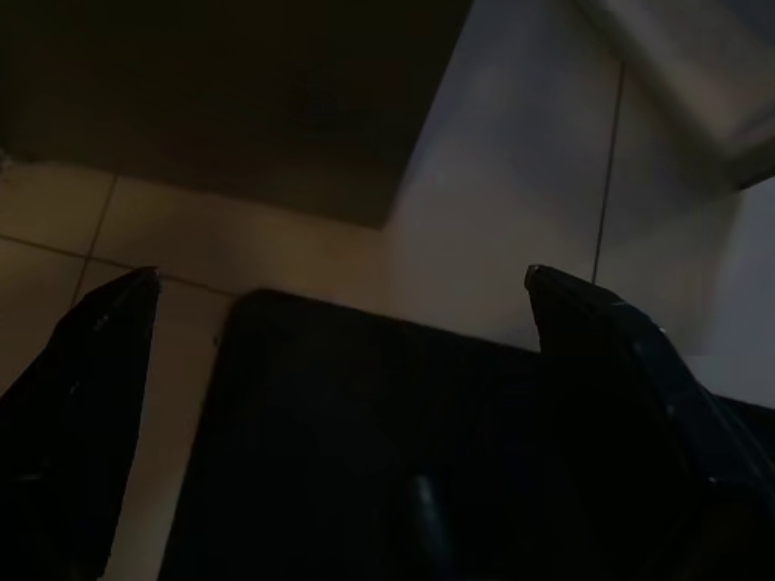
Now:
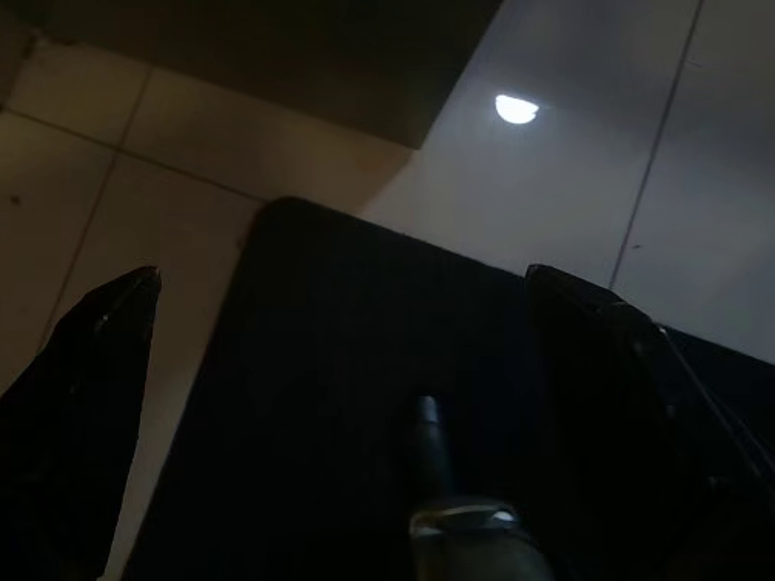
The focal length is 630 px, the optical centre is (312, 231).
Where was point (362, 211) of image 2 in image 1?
[335, 296]
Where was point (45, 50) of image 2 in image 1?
[10, 169]
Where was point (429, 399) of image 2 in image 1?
[422, 480]
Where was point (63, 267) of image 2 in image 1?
hidden
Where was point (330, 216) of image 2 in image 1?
[303, 304]
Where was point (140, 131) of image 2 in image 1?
[109, 239]
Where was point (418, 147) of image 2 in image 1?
[380, 227]
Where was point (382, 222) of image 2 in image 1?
[355, 305]
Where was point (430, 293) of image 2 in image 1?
[410, 371]
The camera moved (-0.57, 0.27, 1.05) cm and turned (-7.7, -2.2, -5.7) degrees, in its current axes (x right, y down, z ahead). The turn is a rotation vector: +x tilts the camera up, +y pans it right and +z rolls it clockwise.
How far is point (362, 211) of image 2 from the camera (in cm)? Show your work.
Match in image 1: (335, 296)
Lens distortion: small
Corrected for the turn = (335, 296) rotated by (7.7, 2.2, 5.7) degrees = (357, 214)
Disparity in x = 357 - 362 = -5 px, too small to triangulate
Depth by eye ≈ 67.3 cm
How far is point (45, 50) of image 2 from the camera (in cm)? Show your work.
Match in image 1: (10, 169)
Lens distortion: small
Corrected for the turn = (10, 169) rotated by (7.7, 2.2, 5.7) degrees = (44, 55)
Disparity in y = 55 - 50 = 5 px, too small to triangulate
Depth by eye ≈ 72.4 cm
